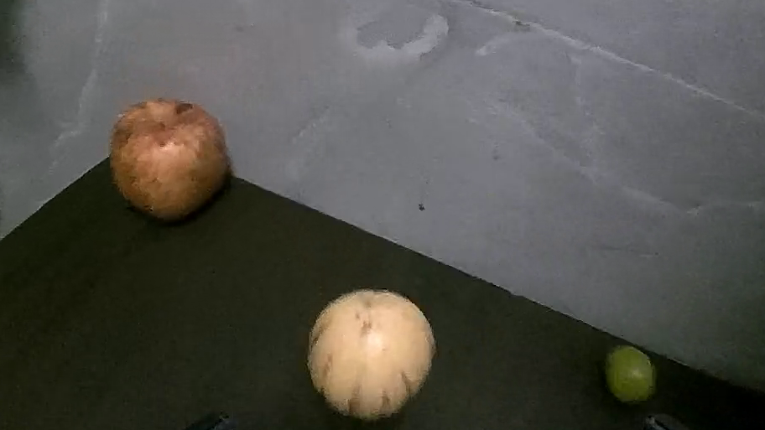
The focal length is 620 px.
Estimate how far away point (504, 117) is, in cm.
27.2
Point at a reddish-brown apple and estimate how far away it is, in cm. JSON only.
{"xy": [168, 170], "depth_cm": 28.0}
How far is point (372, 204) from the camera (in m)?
0.329
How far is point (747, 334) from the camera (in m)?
0.293
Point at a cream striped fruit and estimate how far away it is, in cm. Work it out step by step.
Position in the image: (370, 354)
Edges: (339, 412), (398, 294)
Apparent span = √((398 - 339)² + (412 - 294)²) = 132 px
True span ≈ 5.2 cm
Distance from the camera = focal length · true span / apparent span = 620 · 5.2 / 132 = 24.4 cm
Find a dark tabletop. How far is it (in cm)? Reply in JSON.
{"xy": [113, 324], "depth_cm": 25.9}
